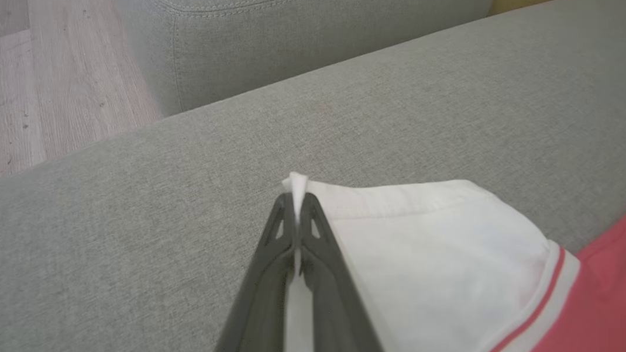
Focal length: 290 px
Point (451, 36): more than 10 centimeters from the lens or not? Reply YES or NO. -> YES
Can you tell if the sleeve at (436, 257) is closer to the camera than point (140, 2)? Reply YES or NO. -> YES
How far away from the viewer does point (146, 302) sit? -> around 12.8 centimeters
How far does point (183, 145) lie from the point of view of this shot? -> around 17.8 centimeters
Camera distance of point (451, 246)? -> around 14.7 centimeters
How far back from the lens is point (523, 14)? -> around 29.5 centimeters
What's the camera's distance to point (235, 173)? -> around 16.7 centimeters
